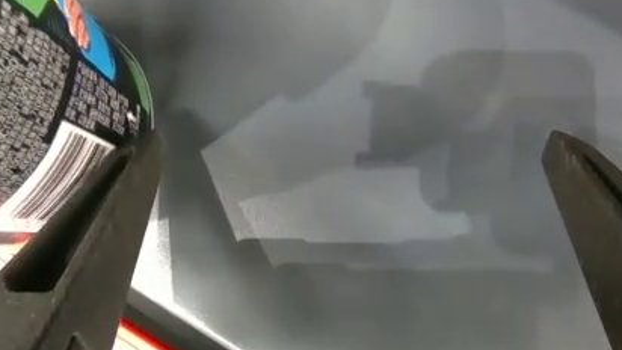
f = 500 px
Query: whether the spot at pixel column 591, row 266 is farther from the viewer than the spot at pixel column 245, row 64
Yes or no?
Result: no
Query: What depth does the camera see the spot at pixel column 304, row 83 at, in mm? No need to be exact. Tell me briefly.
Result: Depth: 142 mm.
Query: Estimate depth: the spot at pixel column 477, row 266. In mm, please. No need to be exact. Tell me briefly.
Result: About 136 mm.
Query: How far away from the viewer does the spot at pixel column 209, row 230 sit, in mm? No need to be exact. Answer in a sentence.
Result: I'd estimate 135 mm.
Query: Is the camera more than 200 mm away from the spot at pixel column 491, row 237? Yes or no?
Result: no
